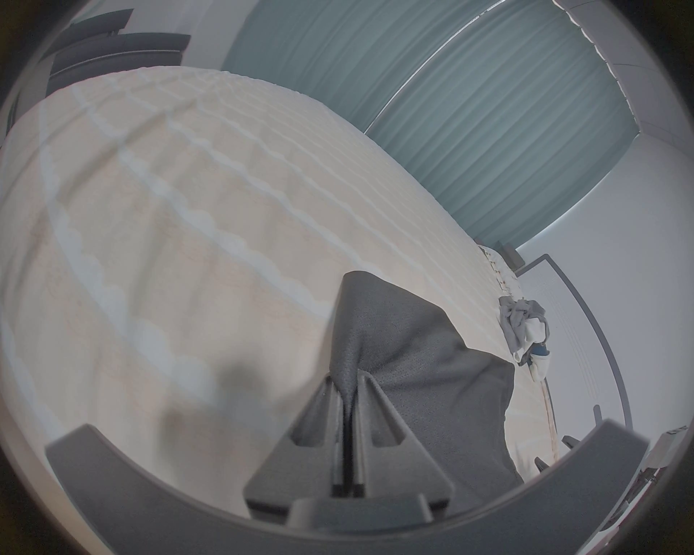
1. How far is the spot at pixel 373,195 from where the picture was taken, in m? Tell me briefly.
In camera coordinates, the spot at pixel 373,195 has a depth of 0.328 meters.
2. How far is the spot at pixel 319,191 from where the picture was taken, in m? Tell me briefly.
In camera coordinates, the spot at pixel 319,191 has a depth of 0.218 meters.
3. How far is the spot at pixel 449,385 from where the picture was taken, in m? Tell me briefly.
In camera coordinates, the spot at pixel 449,385 has a depth of 0.147 meters.
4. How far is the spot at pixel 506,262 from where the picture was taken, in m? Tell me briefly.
In camera coordinates, the spot at pixel 506,262 has a depth of 1.342 meters.
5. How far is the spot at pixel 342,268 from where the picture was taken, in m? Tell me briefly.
In camera coordinates, the spot at pixel 342,268 has a depth of 0.167 meters.
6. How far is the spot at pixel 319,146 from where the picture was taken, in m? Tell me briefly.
In camera coordinates, the spot at pixel 319,146 has a depth of 0.323 meters.
